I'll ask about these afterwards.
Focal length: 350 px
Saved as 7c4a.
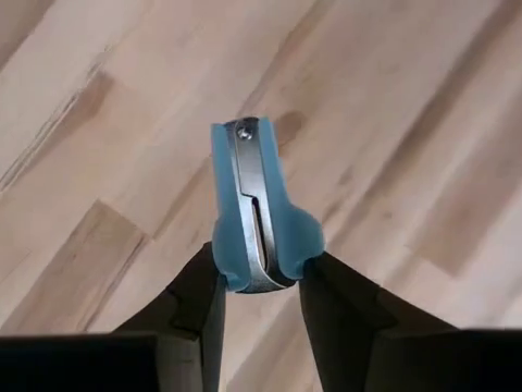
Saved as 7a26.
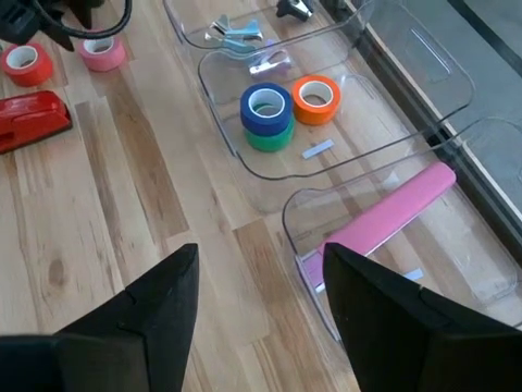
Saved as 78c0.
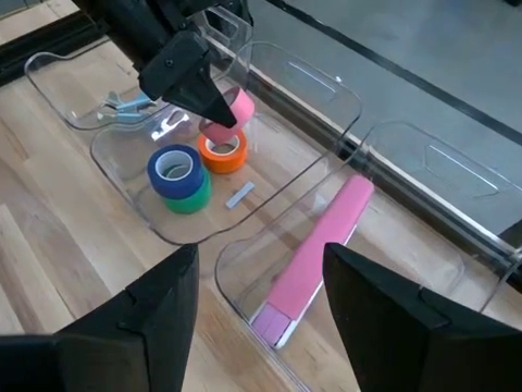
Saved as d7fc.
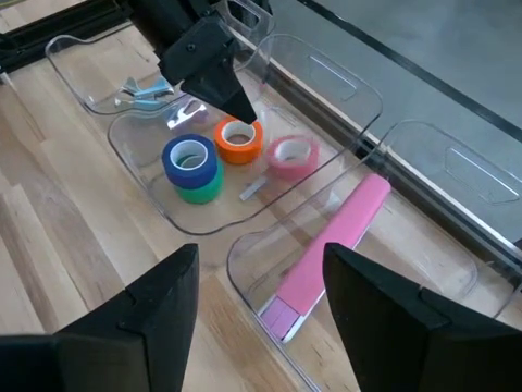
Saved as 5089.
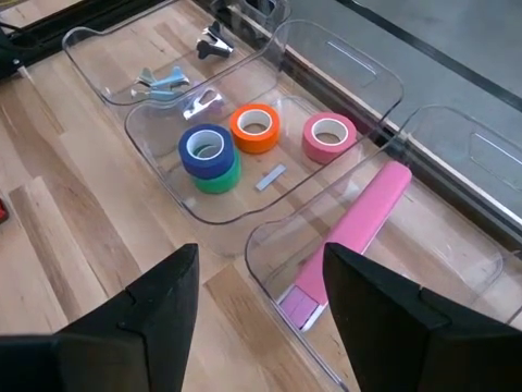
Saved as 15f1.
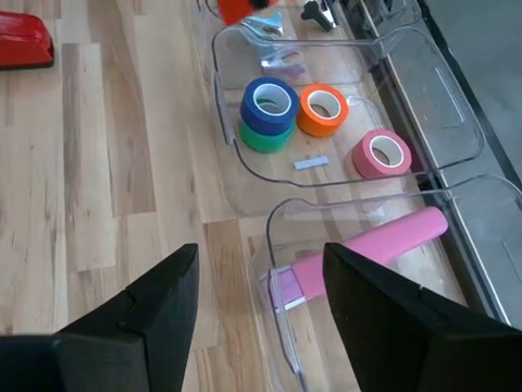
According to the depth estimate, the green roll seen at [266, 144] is 15.9 inches from the camera.
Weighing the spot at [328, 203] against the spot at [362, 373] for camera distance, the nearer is the spot at [362, 373].
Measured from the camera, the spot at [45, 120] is 14.2 inches away.
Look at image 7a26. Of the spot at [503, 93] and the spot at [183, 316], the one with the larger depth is the spot at [503, 93].
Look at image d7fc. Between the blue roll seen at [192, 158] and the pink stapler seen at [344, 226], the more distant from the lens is the blue roll.
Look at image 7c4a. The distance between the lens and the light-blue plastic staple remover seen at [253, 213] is 4.1 inches.
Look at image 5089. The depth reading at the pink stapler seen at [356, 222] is 12.7 inches.
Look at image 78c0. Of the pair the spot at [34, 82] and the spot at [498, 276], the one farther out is the spot at [34, 82].
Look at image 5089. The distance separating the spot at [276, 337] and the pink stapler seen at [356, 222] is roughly 5.3 inches.
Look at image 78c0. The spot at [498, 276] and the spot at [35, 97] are 25.8 inches apart.
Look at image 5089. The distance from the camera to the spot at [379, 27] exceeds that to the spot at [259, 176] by 57.7 inches.
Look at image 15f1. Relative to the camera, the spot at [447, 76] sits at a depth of 15.5 inches.
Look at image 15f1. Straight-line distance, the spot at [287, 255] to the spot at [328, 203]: 3.2 inches.
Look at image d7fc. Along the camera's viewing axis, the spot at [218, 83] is 12.2 inches out.
